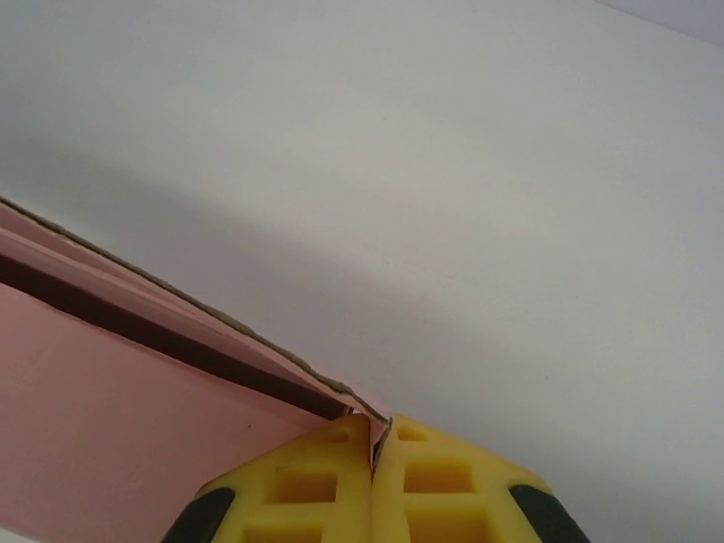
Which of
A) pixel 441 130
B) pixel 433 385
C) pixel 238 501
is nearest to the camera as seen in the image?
pixel 238 501

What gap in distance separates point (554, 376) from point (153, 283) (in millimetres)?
203

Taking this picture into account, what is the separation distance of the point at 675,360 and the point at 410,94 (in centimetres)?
23.4

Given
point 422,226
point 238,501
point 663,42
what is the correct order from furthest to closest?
1. point 663,42
2. point 422,226
3. point 238,501

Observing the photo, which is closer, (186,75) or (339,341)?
(339,341)

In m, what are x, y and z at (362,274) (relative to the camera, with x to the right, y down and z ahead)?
(-0.001, 0.002, 0.231)

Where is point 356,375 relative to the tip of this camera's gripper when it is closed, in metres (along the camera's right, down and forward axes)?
(-0.004, 0.012, 0.110)

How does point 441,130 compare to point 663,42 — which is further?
point 663,42

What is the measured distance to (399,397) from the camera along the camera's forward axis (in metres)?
0.203

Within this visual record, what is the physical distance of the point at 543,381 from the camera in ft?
0.724

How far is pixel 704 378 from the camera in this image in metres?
0.240

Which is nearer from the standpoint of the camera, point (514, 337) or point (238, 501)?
point (238, 501)

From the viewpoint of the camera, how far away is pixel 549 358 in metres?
0.228

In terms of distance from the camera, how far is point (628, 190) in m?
0.306

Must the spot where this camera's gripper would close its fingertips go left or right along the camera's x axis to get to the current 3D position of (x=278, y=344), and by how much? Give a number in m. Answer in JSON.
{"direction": "left", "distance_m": 0.040}

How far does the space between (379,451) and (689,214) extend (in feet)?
1.089

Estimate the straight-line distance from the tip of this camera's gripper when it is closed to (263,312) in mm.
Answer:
127

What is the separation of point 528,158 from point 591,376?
151 millimetres

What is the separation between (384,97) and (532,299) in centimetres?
16.8

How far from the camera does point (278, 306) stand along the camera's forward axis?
0.699ft

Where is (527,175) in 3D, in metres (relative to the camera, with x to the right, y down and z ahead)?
(0.109, -0.063, 0.293)

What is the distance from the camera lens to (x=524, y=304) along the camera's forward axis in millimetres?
242

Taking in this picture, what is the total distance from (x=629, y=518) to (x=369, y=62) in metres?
0.312

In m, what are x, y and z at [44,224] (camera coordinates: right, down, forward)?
(-0.154, -0.022, 0.210)

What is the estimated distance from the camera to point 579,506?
0.193 m

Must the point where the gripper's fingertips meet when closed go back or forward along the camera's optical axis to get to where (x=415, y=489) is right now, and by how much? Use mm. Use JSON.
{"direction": "back", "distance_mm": 21}

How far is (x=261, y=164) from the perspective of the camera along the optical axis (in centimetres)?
25.4
